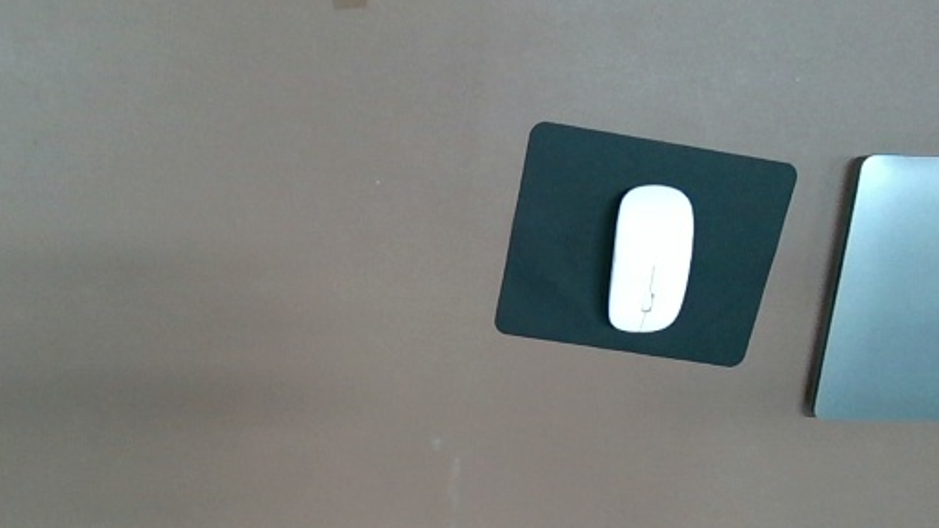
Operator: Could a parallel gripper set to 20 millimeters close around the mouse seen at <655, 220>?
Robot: No
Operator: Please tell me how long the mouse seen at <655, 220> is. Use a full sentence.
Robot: In the real world, the longest dimension of the mouse seen at <655, 220> is about 113 millimeters.
